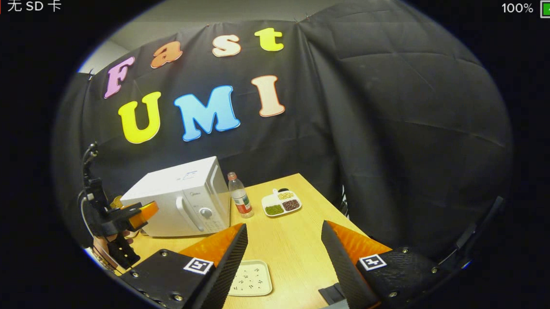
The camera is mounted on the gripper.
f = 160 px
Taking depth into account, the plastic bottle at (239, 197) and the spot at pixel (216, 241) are 45.0 cm apart.
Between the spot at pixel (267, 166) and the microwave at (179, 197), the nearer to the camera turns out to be the microwave at (179, 197).
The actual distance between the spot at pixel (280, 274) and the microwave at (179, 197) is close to 39.5 cm.
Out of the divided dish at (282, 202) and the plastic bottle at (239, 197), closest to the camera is the plastic bottle.
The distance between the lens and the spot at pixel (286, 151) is 85.9 cm.
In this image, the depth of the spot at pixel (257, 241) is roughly 43.9 cm.
